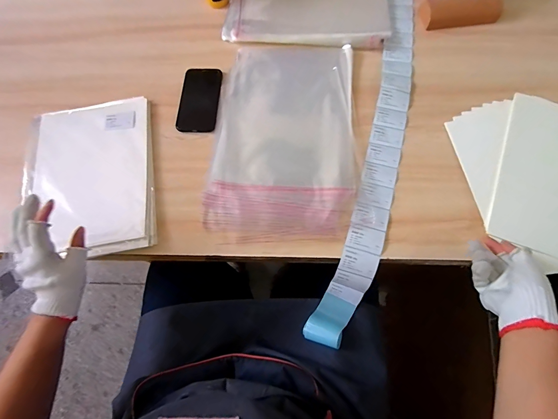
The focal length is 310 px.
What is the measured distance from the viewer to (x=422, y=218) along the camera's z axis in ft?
1.751

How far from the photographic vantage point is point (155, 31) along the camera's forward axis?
0.667 meters

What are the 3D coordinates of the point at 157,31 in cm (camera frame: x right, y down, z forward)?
(-25.9, -37.9, 66.6)

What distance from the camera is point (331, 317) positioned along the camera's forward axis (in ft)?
1.807

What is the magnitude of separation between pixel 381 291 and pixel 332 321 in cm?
73.8

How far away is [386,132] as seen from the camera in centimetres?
58.3

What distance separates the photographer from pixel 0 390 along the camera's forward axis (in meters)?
0.370

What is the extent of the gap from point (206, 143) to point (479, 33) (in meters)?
0.603

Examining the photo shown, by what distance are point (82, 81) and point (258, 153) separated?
407mm

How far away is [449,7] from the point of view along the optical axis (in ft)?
2.147

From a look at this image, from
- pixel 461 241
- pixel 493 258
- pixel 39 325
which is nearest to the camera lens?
pixel 39 325

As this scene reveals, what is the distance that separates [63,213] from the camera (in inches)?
20.60

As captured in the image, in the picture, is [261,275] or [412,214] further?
[261,275]

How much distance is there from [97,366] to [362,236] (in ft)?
3.838

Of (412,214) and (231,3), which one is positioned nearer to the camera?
(412,214)

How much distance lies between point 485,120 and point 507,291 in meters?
0.326

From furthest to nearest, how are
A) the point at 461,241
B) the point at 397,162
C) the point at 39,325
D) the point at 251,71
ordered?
the point at 251,71
the point at 397,162
the point at 461,241
the point at 39,325

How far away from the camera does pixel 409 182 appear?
21.72 inches

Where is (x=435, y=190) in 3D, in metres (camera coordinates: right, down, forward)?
(0.272, -0.032, 0.545)

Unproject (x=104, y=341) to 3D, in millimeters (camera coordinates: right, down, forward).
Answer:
(-669, 506, 1202)

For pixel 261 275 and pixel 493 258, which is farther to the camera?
pixel 261 275

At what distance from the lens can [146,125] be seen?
0.602 m

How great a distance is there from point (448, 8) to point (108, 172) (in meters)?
0.752
